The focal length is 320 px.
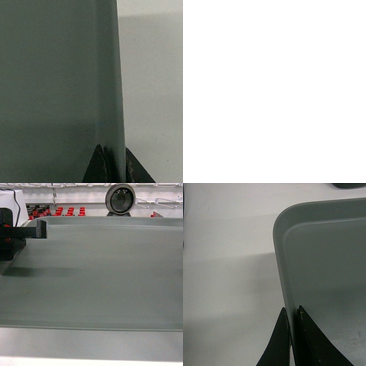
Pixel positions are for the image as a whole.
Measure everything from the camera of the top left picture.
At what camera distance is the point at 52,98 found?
0.12m

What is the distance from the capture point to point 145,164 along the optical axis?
6.55 inches

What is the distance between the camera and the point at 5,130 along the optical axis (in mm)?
115

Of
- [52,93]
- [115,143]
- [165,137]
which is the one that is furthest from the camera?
[165,137]

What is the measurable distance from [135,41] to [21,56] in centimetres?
10.2

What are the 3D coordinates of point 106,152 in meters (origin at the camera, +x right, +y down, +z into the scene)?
(0.004, 0.018, 0.097)

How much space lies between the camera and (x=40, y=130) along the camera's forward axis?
0.376 ft

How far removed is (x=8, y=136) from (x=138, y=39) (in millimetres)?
126

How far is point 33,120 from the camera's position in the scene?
0.382ft

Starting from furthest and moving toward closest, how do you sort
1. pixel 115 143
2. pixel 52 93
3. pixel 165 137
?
pixel 165 137
pixel 52 93
pixel 115 143

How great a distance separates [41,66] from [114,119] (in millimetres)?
42

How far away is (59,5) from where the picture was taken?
13.8 cm

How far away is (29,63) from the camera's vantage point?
0.13m

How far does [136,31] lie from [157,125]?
0.230ft

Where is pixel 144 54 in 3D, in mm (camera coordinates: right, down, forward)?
(34, -24, 206)

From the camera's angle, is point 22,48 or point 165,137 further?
point 165,137

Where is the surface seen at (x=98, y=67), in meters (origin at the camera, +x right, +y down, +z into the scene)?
(0.002, -0.009, 0.124)

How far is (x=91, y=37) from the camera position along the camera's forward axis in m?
0.13

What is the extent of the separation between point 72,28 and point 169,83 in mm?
86

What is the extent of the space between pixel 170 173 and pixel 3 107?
0.09 m

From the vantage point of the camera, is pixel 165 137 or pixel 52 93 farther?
pixel 165 137

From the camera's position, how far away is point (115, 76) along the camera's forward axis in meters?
0.11
